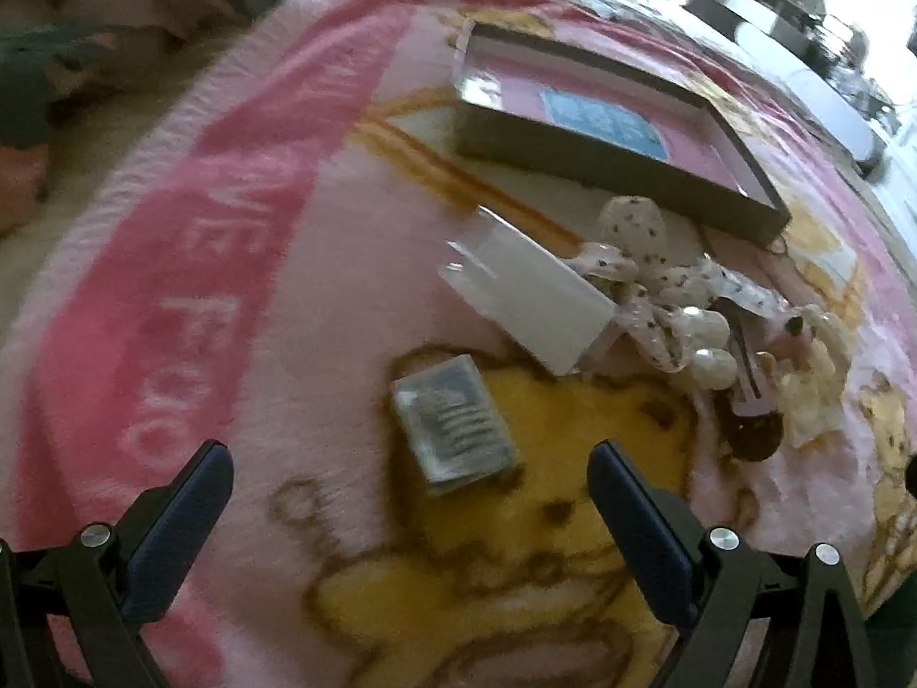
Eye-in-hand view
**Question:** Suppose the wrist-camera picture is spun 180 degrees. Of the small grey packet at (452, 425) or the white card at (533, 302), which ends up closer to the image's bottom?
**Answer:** the white card

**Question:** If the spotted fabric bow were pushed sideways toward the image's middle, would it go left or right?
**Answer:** left

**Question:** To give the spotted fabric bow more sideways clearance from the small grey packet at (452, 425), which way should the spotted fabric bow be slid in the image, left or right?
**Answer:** right

